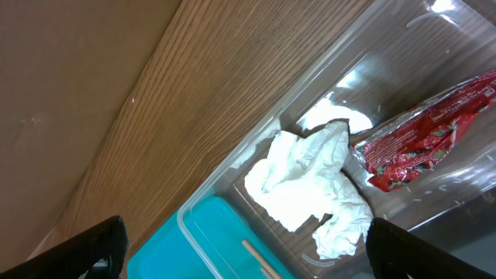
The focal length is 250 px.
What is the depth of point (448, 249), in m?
0.241
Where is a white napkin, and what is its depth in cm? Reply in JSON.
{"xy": [297, 184], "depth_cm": 26.0}
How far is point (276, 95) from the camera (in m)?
0.282
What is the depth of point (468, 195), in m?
0.225
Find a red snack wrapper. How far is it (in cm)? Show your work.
Position in the image: (414, 139)
Edges: (419, 105), (448, 152)
Apparent size = sqrt((448 - 419)^2 + (152 - 105)^2) = 55 px
Actual size ≈ 4.5 cm
Depth = focal length * actual size / apparent size = 250 * 4.5 / 55 = 20.5 cm
